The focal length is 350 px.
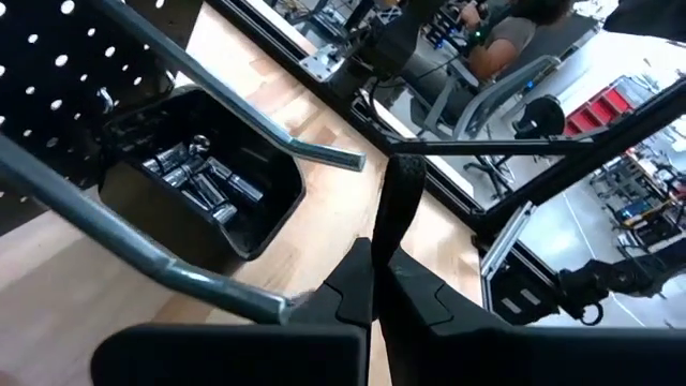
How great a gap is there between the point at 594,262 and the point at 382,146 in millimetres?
482

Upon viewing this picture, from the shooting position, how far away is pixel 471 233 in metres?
0.647

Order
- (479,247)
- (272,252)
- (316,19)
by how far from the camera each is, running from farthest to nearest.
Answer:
(316,19) → (479,247) → (272,252)

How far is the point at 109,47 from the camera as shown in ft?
0.606

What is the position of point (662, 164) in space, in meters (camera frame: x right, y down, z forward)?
(3.925, -0.387, 4.247)

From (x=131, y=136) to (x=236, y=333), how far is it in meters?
0.238

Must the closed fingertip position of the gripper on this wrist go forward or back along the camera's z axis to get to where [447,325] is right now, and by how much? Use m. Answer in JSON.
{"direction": "back", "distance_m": 0.052}

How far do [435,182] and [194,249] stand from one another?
0.517 metres

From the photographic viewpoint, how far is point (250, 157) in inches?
10.37

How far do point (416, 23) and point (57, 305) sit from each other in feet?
1.697

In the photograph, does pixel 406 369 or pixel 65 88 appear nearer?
pixel 406 369

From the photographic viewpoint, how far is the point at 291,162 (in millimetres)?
262

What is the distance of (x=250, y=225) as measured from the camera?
23.9 cm

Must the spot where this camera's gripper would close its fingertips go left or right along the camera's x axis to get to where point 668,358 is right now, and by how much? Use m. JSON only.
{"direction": "right", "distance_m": 0.024}

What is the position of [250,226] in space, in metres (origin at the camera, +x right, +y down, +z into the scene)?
(-0.065, 0.021, 0.238)

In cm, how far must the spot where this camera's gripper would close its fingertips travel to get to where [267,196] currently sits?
16.5

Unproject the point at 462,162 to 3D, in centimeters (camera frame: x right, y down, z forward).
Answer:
(123.6, -35.4, 366.6)

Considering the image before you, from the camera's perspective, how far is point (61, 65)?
0.556 ft

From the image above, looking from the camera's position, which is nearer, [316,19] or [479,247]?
[479,247]

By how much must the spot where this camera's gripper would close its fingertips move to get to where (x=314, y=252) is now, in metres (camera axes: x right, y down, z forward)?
(-0.043, 0.041, 0.263)

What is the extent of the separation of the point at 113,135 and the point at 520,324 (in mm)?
786

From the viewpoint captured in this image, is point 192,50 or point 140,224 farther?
point 192,50

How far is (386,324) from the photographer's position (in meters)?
0.087

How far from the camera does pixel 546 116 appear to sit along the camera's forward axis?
3116 mm

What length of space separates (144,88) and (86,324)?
0.502 feet

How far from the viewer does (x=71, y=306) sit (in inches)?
8.44

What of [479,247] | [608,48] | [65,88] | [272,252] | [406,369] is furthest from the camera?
[608,48]
